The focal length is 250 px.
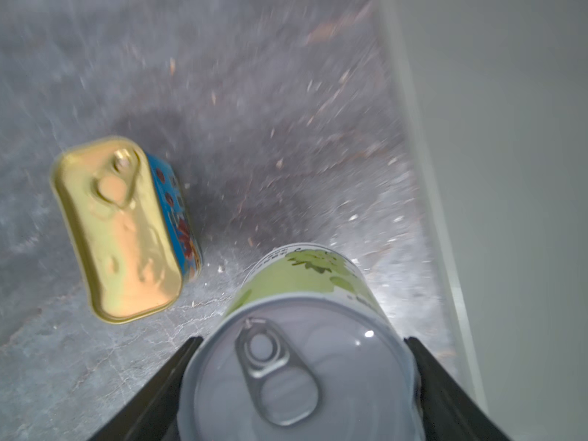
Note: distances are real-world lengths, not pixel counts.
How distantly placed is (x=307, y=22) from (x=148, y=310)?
23.5 centimetres

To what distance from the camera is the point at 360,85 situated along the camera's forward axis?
0.21 m

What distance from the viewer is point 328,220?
0.686ft

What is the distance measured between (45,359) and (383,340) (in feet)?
0.85

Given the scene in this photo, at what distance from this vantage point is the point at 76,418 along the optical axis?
0.20m

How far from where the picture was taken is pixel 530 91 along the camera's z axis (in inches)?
8.57

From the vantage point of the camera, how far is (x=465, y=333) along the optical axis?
0.21 m

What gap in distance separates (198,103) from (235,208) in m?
0.09

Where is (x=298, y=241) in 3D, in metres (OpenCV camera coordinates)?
(0.004, 0.016, 0.208)

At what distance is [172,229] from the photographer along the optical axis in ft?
0.53

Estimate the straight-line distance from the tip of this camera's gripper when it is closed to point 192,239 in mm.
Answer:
129

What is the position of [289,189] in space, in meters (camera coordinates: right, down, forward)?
(-0.004, -0.025, 0.206)

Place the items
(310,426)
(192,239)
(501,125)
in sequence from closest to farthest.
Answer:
(310,426)
(192,239)
(501,125)

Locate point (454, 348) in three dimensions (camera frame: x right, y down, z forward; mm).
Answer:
(142, 106, 217)

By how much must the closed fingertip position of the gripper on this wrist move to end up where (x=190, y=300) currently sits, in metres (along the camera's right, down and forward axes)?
(-0.085, 0.012, 0.109)

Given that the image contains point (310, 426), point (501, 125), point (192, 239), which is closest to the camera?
point (310, 426)

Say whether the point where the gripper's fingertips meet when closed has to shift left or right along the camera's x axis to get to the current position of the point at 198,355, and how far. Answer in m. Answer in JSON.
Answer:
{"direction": "left", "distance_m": 0.029}

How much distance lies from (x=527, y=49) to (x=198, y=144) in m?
0.31

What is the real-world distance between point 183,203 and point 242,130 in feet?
0.24

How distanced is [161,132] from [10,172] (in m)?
0.12

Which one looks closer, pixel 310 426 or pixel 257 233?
pixel 310 426

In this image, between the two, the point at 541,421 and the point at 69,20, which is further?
the point at 541,421

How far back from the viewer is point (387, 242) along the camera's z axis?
21.3 cm

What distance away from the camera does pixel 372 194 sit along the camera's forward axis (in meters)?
0.21

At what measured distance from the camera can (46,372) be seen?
199 mm

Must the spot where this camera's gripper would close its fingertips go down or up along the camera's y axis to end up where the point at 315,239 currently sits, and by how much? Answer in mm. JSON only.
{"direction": "up", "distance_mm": 33}
